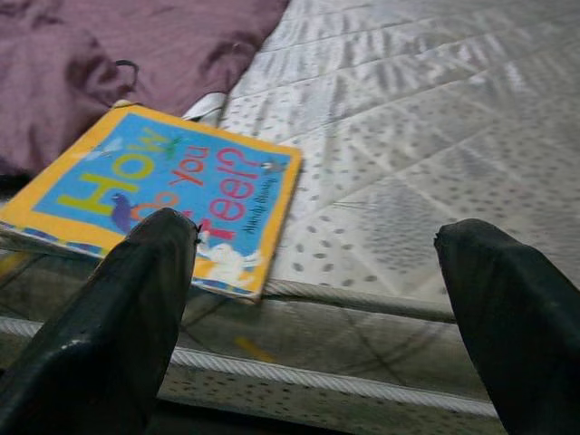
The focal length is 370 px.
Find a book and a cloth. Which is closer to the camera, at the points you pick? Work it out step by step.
Book: pixel (143, 160), depth ≈ 31.5 cm
Cloth: pixel (192, 49), depth ≈ 44.7 cm
Comparison: 31.5 < 44.7
Closer to the camera: book
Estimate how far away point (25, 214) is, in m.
0.259
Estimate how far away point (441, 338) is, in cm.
25.4
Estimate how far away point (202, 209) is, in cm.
29.0
